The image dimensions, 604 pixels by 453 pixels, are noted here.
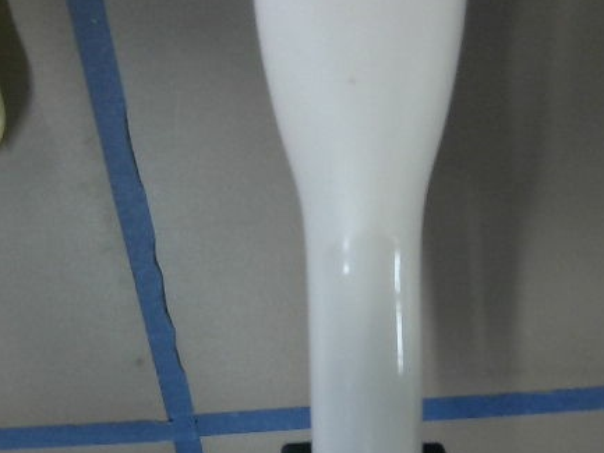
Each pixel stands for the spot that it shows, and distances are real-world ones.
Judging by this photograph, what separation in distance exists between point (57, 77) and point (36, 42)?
0.011m

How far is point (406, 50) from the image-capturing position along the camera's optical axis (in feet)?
0.365

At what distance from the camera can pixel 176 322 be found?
215 millimetres

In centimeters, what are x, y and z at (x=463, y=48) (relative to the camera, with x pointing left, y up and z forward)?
(-4.4, 4.9, 17.8)

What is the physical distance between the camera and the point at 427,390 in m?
0.221

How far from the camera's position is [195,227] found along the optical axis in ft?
0.662

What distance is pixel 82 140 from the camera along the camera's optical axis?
0.634 feet

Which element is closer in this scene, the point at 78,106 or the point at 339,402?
the point at 339,402

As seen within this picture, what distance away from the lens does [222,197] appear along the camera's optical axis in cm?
19.7

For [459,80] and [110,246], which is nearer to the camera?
[459,80]

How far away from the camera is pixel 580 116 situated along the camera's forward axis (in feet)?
0.600

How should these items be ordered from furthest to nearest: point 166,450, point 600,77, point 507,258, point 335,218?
point 166,450 → point 507,258 → point 600,77 → point 335,218

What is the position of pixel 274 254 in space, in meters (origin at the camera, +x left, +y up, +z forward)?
(0.009, -0.009, 0.204)

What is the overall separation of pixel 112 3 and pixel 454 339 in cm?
14.5

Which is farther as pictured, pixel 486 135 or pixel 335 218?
pixel 486 135

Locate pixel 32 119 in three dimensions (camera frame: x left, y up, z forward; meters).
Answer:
(0.079, 0.031, 0.192)

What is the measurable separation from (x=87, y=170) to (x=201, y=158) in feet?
0.116

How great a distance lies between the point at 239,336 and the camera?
21.6 cm

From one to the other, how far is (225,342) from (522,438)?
0.111 m

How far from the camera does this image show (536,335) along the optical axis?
21.0cm

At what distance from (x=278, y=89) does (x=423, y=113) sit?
0.027 metres

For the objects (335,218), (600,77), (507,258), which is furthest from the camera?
(507,258)
